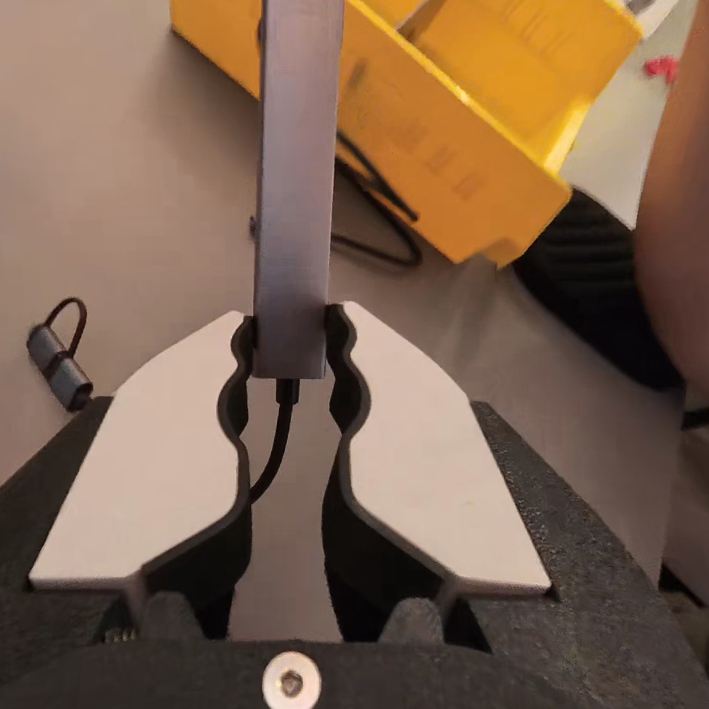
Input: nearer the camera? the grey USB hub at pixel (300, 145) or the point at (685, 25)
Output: the grey USB hub at pixel (300, 145)
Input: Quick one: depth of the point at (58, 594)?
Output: 0.057 meters
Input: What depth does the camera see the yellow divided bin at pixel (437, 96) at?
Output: 0.265 meters
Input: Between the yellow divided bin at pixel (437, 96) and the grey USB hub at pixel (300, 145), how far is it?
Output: 0.170 meters
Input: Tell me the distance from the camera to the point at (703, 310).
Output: 0.331 meters
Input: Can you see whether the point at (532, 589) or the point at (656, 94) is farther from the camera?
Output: the point at (656, 94)
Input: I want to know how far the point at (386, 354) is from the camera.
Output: 0.109 meters
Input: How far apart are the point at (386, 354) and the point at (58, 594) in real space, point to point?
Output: 0.075 meters
